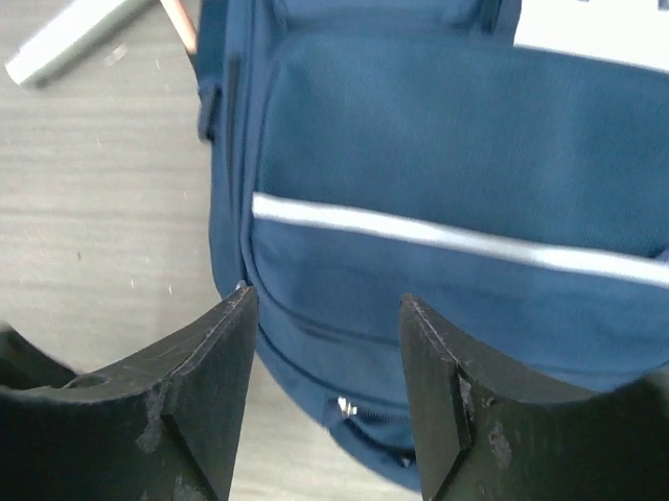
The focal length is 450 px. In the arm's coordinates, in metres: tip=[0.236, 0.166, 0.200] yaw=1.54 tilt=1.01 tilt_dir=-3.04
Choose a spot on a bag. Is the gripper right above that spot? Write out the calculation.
Bag: at (525, 183)
Spot straight below the gripper: (362, 303)
Gap right in the image ~ 0.082 m
Gap up in the image ~ 0.060 m
Image right, in the arm's axes = (cos(yaw), sin(yaw)) = (cos(1.54), sin(1.54)) = (0.031, 1.000)
Image up, in the arm's axes = (-sin(yaw), cos(yaw)) = (-1.000, 0.031)
Move = gap right * image right + gap up * image up = 0.082 * (0.031, 1.000) + 0.060 * (-1.000, 0.031) = (-0.057, 0.084) m
Goal = tip + move = (0.236, 0.166) + (-0.057, 0.084) = (0.179, 0.250) m
Distance to move = sqrt((-0.057)**2 + 0.084**2) = 0.102 m
Lined up (within 0.02 m)? 0.102 >= 0.02, so no
